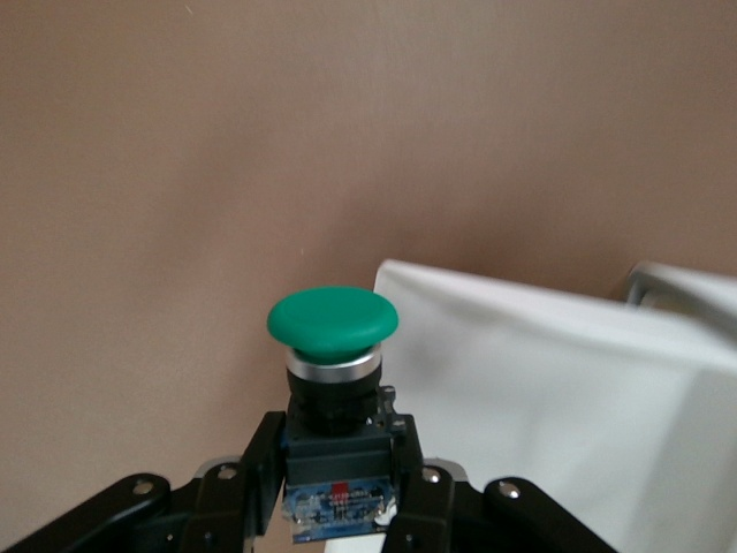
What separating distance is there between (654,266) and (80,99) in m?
0.406

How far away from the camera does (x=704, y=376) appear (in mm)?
254

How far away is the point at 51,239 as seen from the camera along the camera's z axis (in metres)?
0.331

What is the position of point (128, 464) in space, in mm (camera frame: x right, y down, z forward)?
(-212, 163, 385)

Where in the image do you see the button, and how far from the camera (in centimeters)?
[333, 379], 12.7 centimeters

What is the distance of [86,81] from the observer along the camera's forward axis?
0.971 ft

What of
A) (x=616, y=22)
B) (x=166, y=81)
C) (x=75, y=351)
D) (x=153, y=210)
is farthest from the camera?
(x=75, y=351)

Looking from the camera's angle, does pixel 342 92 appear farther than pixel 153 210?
No

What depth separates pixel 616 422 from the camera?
0.264 meters

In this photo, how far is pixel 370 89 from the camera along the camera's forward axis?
0.283 metres

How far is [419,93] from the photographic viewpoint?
0.923ft

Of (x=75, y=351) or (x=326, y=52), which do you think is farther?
(x=75, y=351)

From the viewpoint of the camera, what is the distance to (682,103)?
27.0cm

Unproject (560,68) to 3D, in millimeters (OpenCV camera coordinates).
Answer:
(116, -128, 271)

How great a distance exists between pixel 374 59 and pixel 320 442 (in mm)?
237

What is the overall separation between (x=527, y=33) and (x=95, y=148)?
296mm

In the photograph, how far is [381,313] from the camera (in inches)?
5.18

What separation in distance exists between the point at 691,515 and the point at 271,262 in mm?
338
